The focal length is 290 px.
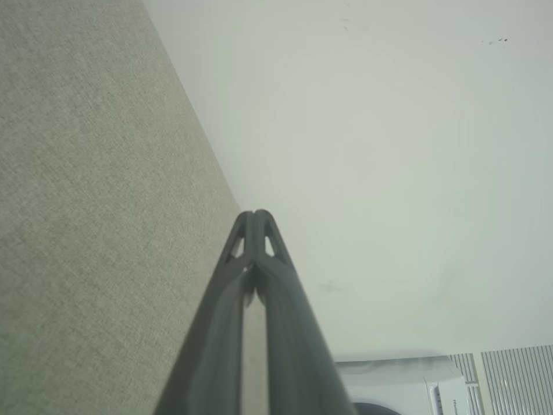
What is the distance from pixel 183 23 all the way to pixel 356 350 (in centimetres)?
121.6

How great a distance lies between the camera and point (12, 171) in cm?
14.0

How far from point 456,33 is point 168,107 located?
0.525 meters

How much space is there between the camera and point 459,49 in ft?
1.704

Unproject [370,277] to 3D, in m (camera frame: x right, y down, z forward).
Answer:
(0.290, 0.215, 0.901)

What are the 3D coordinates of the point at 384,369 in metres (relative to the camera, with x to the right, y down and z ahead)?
(0.421, 0.636, 1.138)

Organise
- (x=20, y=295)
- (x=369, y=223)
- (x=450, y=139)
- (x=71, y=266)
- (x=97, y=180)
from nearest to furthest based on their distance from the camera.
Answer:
(x=20, y=295)
(x=71, y=266)
(x=97, y=180)
(x=450, y=139)
(x=369, y=223)

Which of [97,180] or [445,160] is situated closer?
[97,180]

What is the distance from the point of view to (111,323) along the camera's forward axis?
184mm

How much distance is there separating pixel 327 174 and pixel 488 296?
0.683 metres

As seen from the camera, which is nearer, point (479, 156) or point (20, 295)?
point (20, 295)

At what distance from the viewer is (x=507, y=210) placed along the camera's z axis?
73.1 centimetres

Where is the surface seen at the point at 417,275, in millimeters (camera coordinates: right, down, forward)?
(431, 207, 887)

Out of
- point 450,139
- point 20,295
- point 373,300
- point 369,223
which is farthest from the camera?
point 373,300

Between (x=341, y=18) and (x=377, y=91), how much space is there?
154 millimetres

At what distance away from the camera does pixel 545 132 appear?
0.608 metres

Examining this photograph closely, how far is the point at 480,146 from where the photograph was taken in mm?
633

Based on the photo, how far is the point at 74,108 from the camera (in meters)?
0.184

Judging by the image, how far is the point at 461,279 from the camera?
890 mm

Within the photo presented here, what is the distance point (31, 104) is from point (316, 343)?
197 mm

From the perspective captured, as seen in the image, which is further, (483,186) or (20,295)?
(483,186)

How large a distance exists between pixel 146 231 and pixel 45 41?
0.147 m

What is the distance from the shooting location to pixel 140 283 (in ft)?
0.707
